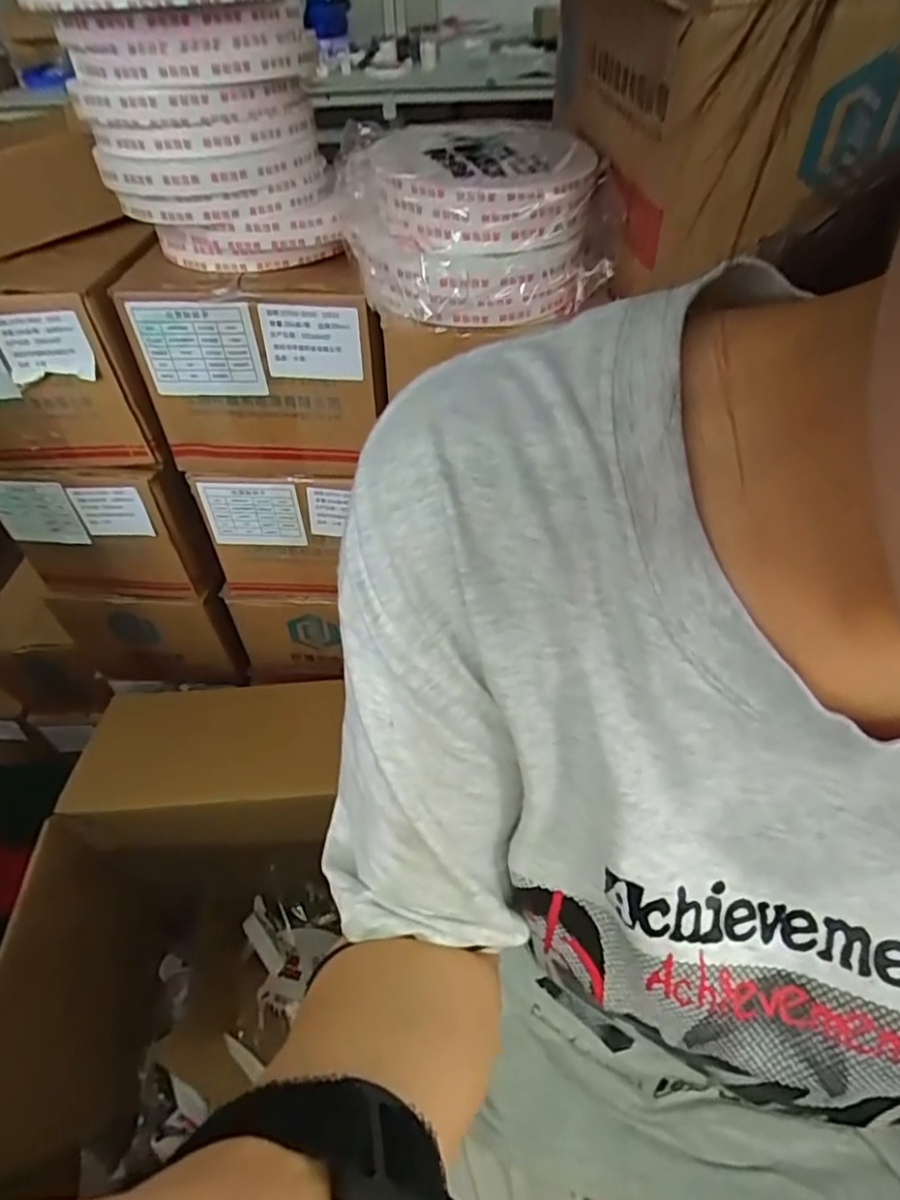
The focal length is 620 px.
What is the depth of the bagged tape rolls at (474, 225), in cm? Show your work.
Edges: (335, 189), (595, 189)
True span: about 20.2 cm
Span in the image = 595 - 335 = 260 px
Depth = focal length * true span / span in the image = 620 * 20.2 / 260 = 48.2 cm
